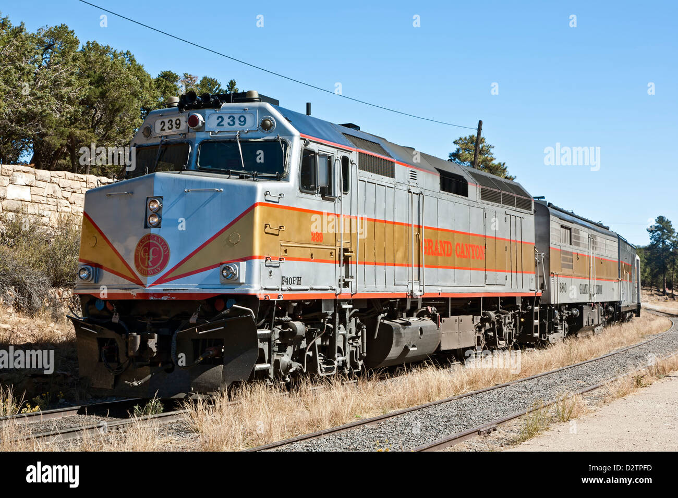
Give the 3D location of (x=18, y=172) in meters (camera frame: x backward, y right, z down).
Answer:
(-18.06, -9.33, -2.22)

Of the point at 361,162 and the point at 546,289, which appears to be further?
the point at 546,289

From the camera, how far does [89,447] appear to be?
6.76 metres

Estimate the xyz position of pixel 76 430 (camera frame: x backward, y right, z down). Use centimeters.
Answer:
(-792, -335, 232)

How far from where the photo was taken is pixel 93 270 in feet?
31.0

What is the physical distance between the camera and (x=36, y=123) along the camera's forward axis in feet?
83.5

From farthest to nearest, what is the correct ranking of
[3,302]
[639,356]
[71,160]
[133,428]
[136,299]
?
1. [71,160]
2. [639,356]
3. [3,302]
4. [136,299]
5. [133,428]

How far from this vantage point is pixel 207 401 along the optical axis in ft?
31.4

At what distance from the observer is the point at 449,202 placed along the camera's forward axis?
46.8 ft

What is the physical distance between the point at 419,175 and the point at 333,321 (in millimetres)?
4269

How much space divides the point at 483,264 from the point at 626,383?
14.8 ft

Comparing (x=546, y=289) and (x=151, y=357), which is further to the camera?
(x=546, y=289)

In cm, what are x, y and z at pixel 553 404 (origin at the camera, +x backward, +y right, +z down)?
(-1020, 352, 256)

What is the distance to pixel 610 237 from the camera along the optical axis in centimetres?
2945

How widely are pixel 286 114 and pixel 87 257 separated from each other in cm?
378

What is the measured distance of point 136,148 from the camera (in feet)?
33.6

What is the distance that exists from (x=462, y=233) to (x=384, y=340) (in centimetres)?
410

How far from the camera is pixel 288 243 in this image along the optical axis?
9.21m

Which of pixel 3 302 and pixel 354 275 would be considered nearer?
pixel 354 275

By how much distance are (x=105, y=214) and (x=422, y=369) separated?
776 cm

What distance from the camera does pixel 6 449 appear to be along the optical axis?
652cm

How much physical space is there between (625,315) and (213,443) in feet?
105

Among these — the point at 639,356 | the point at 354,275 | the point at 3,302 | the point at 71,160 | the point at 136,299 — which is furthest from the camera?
the point at 71,160
